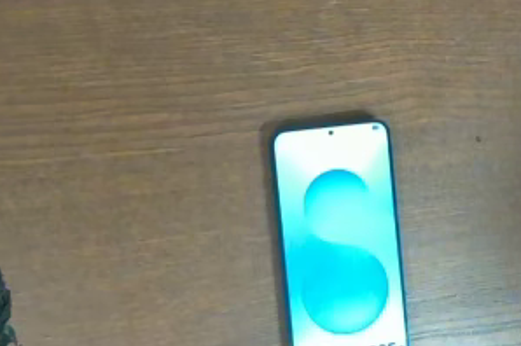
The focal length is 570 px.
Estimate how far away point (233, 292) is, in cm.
35.0
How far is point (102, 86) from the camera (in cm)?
34.0
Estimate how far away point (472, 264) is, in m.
0.38
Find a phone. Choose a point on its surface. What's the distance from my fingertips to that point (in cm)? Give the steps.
Where the fingertips would meet: at (273, 303), depth ≈ 9.5 cm
Phone: at (334, 168), depth ≈ 35.2 cm
Forward = object depth - fingertip depth = 35.2 - 9.5 = 25.7 cm
Right of the fingertips ≈ 3.5 cm
Down from the fingertips ≈ 0.7 cm
Total distance = √(forward² + right² + down²) = √(25.7² + 3.5² + 0.7²) = 25.9 cm
